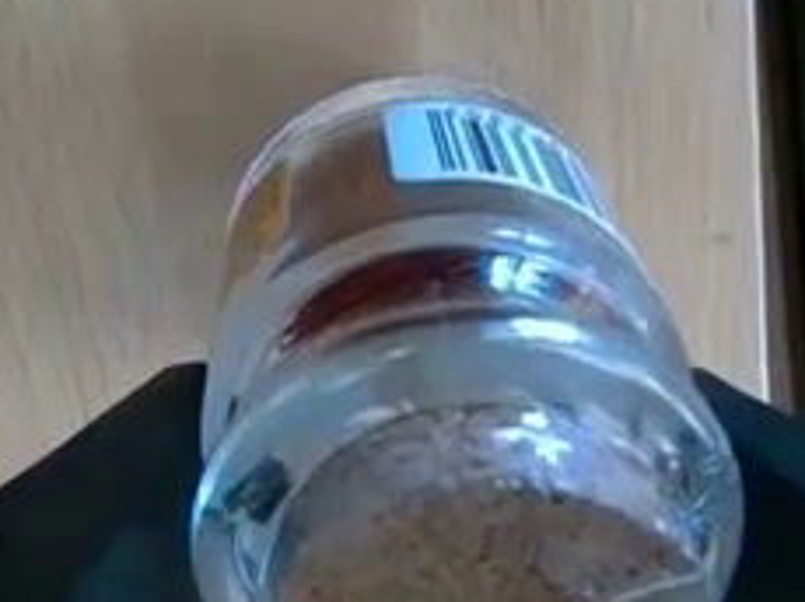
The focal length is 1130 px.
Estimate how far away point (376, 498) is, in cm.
7.1
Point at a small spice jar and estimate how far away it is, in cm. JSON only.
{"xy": [470, 495], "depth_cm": 6.9}
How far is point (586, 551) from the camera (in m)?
0.071
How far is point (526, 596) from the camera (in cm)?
7.3
